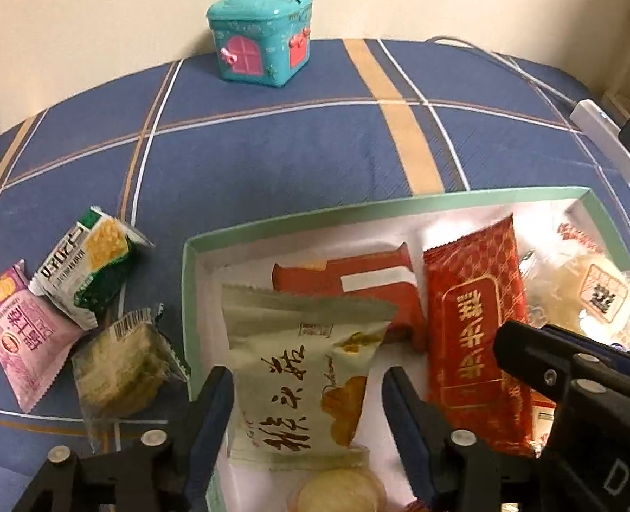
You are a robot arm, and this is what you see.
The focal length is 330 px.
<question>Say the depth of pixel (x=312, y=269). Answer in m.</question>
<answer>From where the picture was taken, pixel (x=312, y=269) is about 0.158 m away.</answer>
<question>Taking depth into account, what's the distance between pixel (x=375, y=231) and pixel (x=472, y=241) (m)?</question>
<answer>The distance of pixel (x=375, y=231) from pixel (x=472, y=241) is about 0.054 m.</answer>
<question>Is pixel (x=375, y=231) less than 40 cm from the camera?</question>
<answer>yes</answer>
